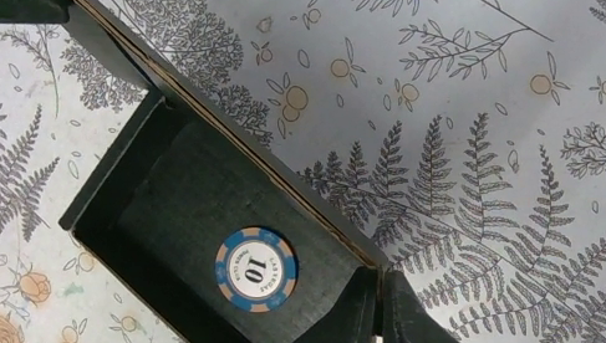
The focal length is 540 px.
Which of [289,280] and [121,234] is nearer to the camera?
[289,280]

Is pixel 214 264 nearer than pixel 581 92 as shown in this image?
No

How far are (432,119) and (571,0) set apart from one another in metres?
0.075

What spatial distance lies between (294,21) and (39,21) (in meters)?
0.109

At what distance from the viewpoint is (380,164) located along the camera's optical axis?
24.2 cm

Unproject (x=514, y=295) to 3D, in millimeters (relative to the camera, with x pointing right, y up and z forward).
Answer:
(93, -54, 224)

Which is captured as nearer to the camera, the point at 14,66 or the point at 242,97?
the point at 242,97

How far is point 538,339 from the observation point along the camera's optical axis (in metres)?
0.220

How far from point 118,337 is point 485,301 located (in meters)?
0.188

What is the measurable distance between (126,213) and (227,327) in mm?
74

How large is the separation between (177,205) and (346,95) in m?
0.097

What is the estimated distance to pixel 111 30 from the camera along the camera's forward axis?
17.5cm

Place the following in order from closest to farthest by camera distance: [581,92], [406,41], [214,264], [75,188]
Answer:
[581,92] → [406,41] → [214,264] → [75,188]

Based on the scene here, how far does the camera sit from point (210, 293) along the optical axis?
0.859ft

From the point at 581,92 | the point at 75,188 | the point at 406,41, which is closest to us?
the point at 581,92

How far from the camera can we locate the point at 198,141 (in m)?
0.266

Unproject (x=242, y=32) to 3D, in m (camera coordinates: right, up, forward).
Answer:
(-0.027, 0.064, 0.262)

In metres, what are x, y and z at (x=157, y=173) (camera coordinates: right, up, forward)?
(-0.068, -0.002, 0.271)

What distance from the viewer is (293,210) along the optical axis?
25.2cm

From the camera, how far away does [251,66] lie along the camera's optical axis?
0.261 m

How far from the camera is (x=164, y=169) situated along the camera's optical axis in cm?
27.0

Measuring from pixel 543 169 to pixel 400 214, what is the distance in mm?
65

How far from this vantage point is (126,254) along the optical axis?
0.876 feet
